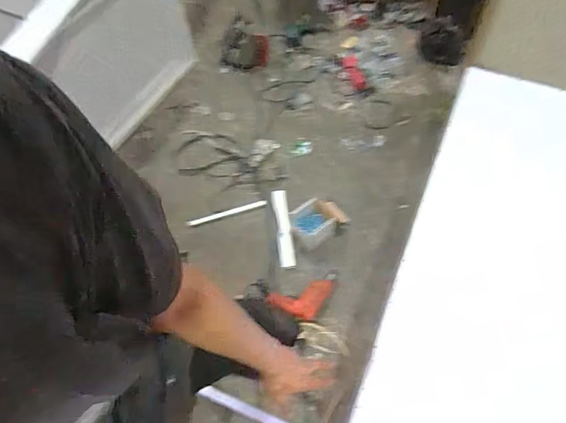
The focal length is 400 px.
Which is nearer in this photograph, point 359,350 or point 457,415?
point 457,415

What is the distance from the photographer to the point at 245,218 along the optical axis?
5.327 ft

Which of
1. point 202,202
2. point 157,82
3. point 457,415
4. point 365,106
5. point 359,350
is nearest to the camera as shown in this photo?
point 457,415

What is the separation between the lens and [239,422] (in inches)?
46.77

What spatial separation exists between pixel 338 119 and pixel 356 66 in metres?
0.337

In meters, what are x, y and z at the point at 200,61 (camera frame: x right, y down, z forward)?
(-0.421, -0.778, 2.145)

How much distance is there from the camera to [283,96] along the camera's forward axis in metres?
2.031

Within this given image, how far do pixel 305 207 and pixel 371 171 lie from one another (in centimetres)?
39.7

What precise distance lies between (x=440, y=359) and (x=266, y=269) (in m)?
0.678

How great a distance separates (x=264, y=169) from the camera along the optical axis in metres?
1.736

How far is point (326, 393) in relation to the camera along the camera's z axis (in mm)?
1254

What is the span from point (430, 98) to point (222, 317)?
5.841ft

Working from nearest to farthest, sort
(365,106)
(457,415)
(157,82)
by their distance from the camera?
(457,415) → (365,106) → (157,82)

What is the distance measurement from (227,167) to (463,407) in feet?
4.157

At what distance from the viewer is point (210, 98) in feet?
6.765

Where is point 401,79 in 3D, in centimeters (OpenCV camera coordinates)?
(60.4, -67.2, 201.1)

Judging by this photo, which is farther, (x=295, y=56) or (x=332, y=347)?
(x=295, y=56)

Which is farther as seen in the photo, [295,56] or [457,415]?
[295,56]

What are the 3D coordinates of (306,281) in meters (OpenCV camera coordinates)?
(0.089, 0.261, 1.481)

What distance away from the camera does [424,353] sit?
1.102 meters

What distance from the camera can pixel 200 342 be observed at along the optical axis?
47.9 centimetres

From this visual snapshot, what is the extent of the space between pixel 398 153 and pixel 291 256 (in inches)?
28.07

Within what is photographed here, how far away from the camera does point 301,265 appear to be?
4.928 feet
